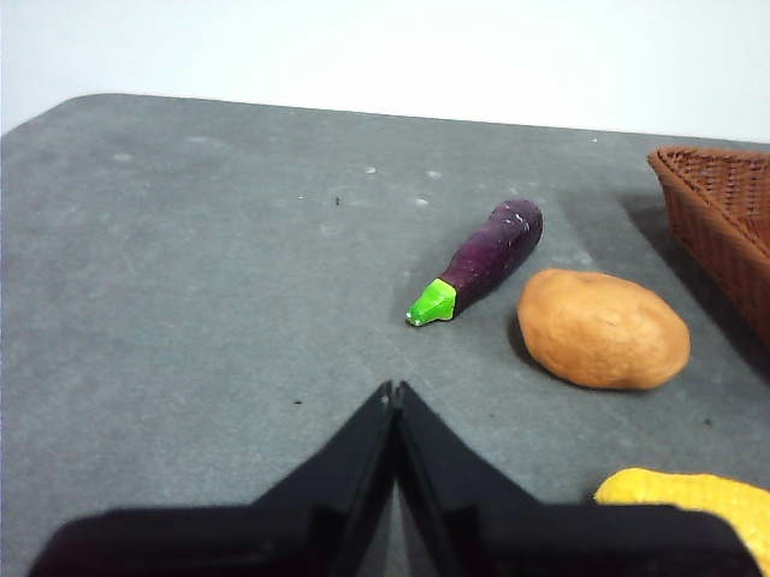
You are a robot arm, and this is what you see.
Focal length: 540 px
How far forward, along the gripper's axis, is the yellow corn cob from the tips of the jaws? Tell me briefly.
=> 49 mm more.
How far forward, along the gripper's axis, is the brown wicker basket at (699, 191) from the tips of the jaws? Tell me briefly.
=> 289 mm more.
How far forward, along the gripper's axis, is the eggplant from the tips of the jaws? Tell me briefly.
=> 243 mm more.
In which lateral direction, left or right, does the brown wicker basket sit relative to the gripper? Answer in a sentence.
=> It's right for the brown wicker basket.
